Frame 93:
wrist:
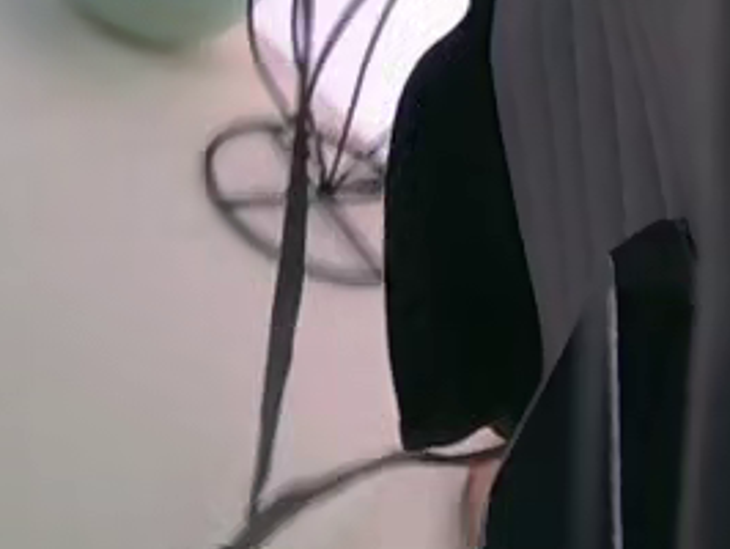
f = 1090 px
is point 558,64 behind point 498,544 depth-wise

yes

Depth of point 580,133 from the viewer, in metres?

It's about 0.128 m away.

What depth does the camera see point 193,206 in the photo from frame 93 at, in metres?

It's 0.565 m away.

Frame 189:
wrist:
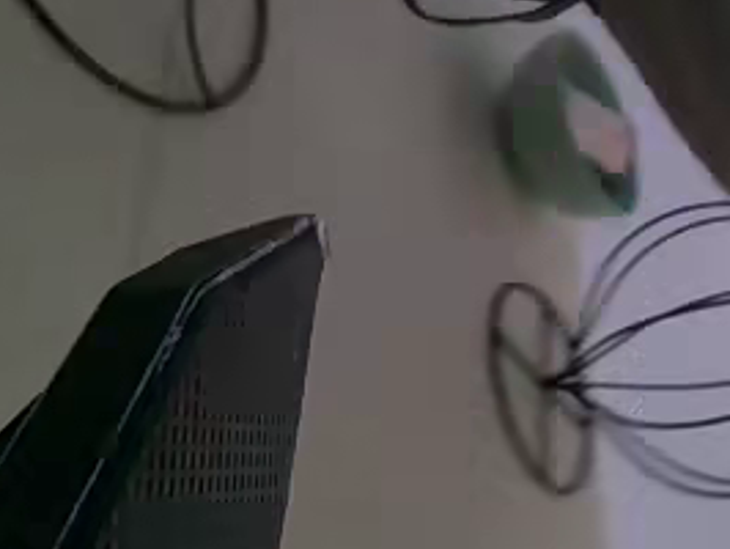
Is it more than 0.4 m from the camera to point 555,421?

yes

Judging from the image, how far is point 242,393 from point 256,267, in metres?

approx 0.010 m

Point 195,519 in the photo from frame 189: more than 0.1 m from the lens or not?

no

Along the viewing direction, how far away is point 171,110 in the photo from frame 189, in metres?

Its depth is about 0.386 m.

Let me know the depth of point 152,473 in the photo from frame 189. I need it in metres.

Estimated at 0.070 m.

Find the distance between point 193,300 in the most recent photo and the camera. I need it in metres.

The camera is 0.079 m from point 193,300 in the most recent photo.

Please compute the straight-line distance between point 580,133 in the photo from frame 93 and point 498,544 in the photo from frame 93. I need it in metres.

I'd say 0.071 m.

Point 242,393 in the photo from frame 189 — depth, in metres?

Around 0.084 m.

